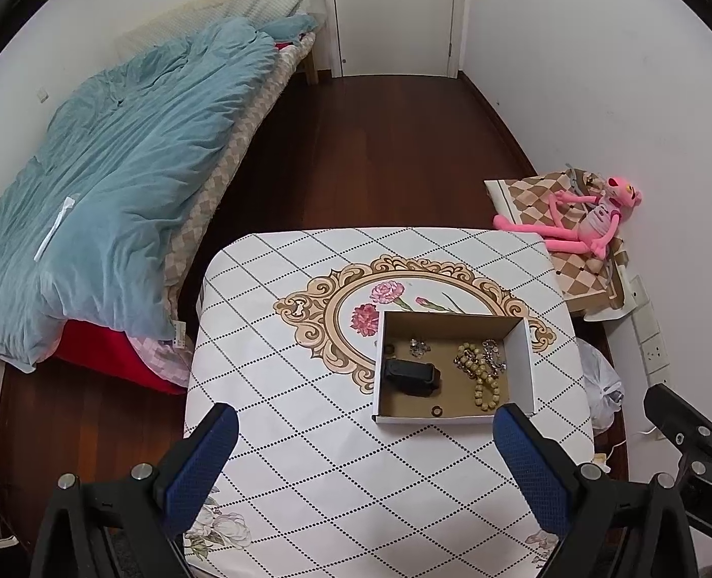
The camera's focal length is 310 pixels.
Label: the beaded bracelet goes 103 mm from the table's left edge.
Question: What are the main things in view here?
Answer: There is a bed with a duvet, a table with a patterned cloth, an open box of jewellery and a dark object, a plush toy, a plastic bag, wall sockets and a door.

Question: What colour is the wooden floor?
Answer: Dark reddish brown

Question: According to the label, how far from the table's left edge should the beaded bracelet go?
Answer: The label says it should go 103 mm from the table's left edge.

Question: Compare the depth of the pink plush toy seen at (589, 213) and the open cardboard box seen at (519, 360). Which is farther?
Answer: The more distant is the pink plush toy.

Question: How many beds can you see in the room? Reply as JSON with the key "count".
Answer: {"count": 1}

